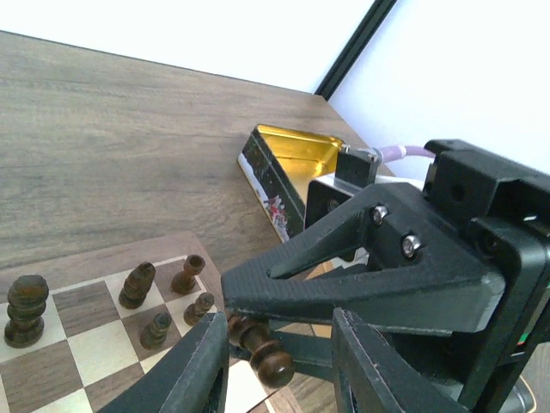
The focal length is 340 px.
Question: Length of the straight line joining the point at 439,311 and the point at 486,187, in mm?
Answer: 41mm.

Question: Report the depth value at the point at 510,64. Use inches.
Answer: 22.6in.

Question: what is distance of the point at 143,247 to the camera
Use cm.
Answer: 25.7cm.

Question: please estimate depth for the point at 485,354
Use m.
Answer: 0.104m.

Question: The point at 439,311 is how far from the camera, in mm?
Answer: 95mm.

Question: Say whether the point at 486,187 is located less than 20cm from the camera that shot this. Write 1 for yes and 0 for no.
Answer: 1

